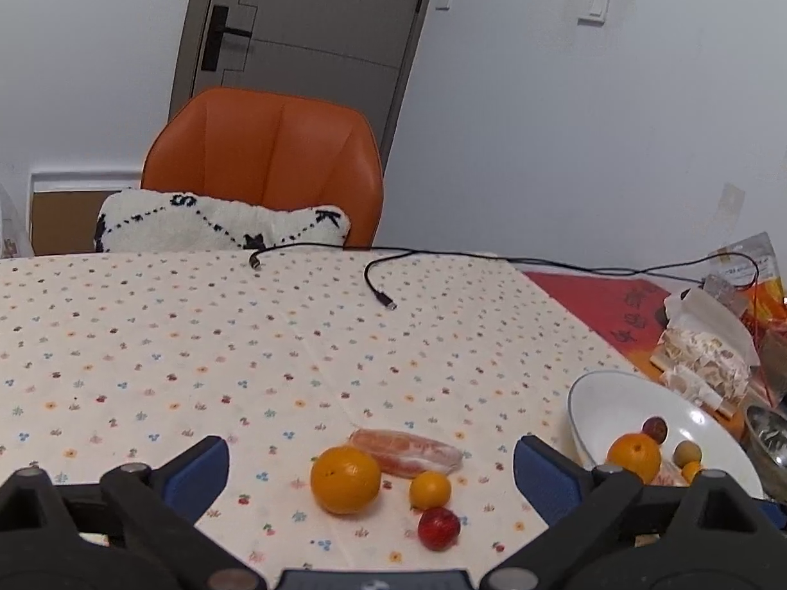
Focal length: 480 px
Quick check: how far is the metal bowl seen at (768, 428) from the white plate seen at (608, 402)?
24.9 centimeters

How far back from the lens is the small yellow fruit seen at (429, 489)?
26.4 centimeters

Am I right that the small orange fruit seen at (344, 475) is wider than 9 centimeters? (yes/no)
No

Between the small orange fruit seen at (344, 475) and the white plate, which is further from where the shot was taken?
The white plate

